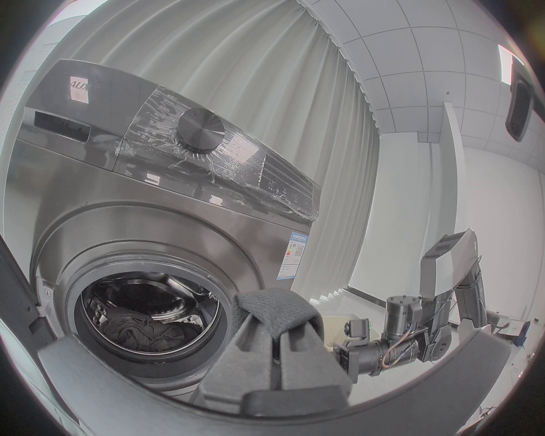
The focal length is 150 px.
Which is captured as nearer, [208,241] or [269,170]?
[208,241]

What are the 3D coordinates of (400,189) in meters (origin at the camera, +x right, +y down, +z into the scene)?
(2.051, -0.445, 1.869)

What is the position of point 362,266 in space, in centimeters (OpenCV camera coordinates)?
(145.3, 78.9, 206.2)

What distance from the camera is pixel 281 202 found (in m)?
0.255

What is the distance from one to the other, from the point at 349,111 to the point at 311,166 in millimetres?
952

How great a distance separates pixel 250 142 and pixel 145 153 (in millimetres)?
146

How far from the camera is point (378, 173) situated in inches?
84.72

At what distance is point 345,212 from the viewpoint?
144.5cm

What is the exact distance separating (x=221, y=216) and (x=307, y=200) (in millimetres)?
187

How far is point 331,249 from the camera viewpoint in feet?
4.689

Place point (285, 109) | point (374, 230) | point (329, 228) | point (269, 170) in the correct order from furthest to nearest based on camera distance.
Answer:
point (374, 230), point (329, 228), point (285, 109), point (269, 170)

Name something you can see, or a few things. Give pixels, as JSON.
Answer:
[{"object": "dark garment", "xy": [278, 307]}]

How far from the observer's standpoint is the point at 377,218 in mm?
2054

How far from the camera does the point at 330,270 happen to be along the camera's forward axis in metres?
1.506

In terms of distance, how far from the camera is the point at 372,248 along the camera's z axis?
6.624 ft

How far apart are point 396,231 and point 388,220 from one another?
21.8cm

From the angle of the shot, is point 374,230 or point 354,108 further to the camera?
point 374,230

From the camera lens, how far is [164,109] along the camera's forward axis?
0.127 metres
